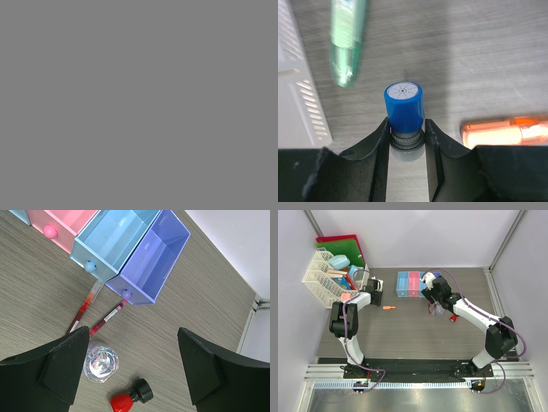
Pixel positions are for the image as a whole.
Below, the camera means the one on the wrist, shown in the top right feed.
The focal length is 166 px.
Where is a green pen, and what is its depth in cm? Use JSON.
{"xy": [345, 42], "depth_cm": 13.8}
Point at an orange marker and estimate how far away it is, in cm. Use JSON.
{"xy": [506, 131], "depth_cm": 14.2}
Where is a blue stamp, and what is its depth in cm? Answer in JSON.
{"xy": [403, 105], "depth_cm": 11.2}
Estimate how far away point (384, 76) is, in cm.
15.5
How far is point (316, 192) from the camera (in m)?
0.034
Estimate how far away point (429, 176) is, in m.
0.116
